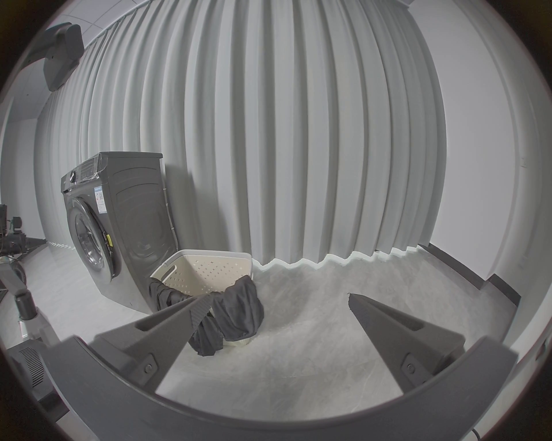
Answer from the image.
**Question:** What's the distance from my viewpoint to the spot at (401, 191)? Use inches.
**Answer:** 36.9

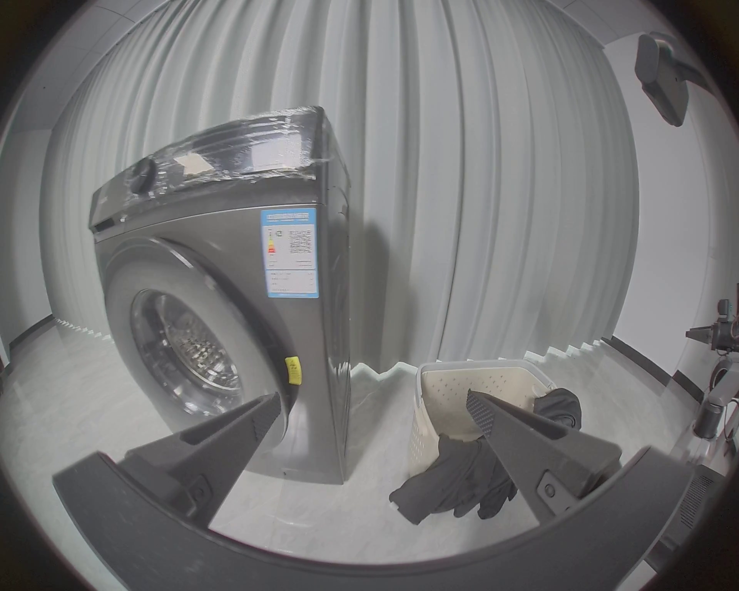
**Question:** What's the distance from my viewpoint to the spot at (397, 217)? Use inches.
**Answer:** 28.2

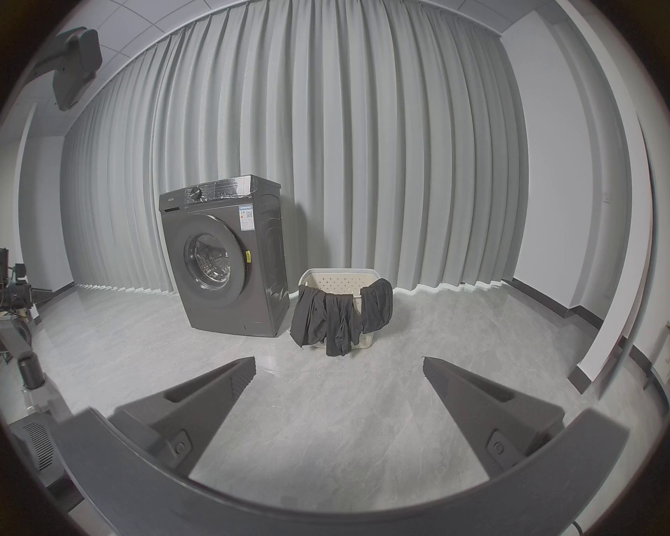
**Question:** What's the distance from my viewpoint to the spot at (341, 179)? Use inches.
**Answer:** 45.6

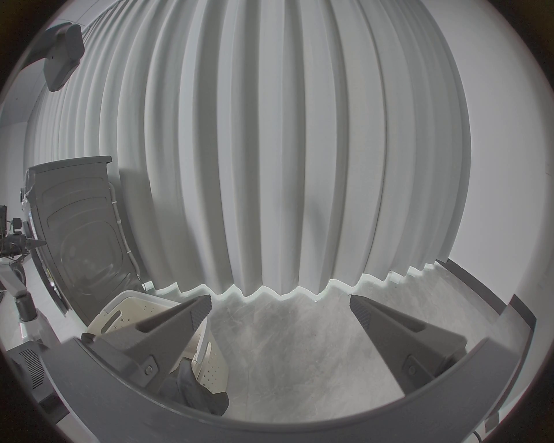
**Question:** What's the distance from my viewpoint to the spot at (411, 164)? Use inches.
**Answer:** 23.0

